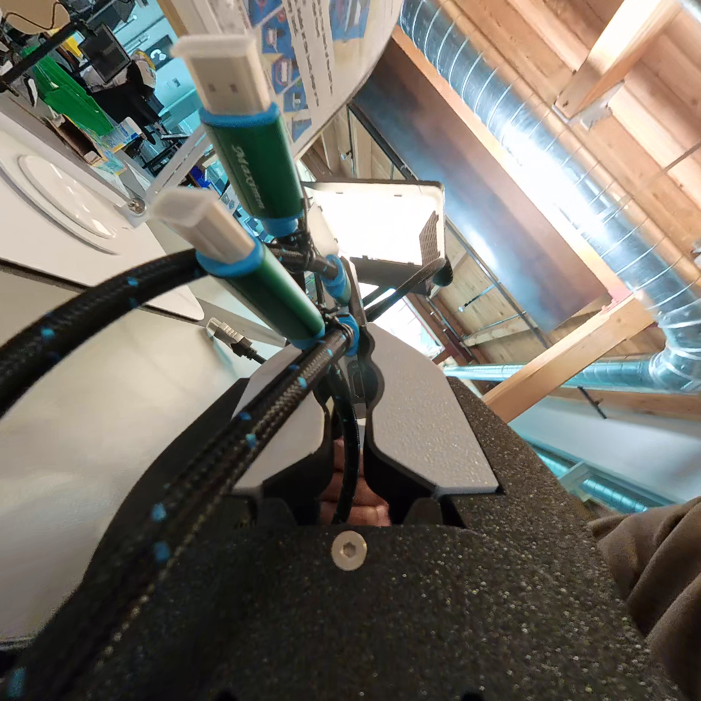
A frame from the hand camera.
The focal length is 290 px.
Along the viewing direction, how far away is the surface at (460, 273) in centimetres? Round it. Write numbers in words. four hundred ninety-five centimetres
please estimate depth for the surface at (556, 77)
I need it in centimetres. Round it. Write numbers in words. one hundred ninety-three centimetres
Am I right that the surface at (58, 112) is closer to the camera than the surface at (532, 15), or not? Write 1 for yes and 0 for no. 1
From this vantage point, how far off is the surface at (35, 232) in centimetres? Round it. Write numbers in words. seventeen centimetres
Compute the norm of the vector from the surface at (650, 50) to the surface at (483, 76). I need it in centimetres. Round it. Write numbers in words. eighty-nine centimetres
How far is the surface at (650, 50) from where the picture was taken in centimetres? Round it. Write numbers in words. one hundred fifty-seven centimetres
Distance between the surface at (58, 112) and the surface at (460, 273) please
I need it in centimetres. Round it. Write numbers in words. four hundred eighty-one centimetres
